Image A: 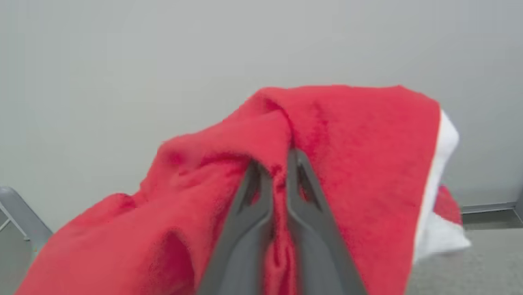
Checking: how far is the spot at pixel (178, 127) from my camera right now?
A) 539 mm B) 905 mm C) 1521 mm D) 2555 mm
A)
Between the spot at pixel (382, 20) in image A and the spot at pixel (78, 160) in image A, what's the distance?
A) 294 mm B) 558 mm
B)
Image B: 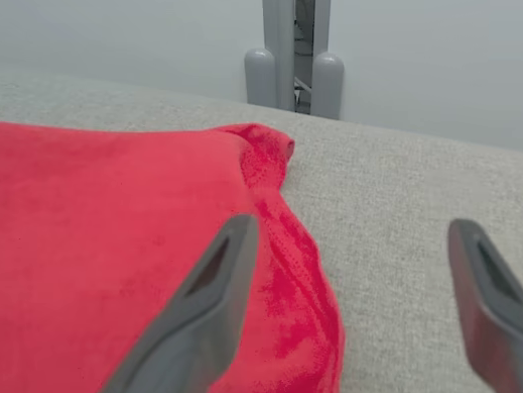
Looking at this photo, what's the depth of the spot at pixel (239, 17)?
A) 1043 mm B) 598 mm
B)
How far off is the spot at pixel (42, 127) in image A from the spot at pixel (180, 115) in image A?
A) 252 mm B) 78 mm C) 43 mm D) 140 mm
A)
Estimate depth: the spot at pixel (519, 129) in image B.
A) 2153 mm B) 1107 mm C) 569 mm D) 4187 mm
C)
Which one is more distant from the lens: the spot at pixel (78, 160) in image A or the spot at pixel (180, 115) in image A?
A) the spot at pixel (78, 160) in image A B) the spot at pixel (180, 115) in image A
A)
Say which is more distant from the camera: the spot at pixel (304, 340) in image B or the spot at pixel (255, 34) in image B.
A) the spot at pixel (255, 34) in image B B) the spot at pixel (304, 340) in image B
A)
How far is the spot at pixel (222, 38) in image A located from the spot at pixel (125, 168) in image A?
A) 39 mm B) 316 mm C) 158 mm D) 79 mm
B)
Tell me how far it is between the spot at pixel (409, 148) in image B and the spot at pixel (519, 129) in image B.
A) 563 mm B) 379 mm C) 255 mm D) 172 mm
B)
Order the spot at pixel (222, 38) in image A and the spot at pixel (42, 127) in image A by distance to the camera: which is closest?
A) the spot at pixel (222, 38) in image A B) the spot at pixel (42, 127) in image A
A)
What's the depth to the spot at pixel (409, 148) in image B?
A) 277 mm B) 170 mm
A)
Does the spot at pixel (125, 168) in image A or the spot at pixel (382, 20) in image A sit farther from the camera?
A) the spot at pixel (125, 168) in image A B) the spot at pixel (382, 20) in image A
A)
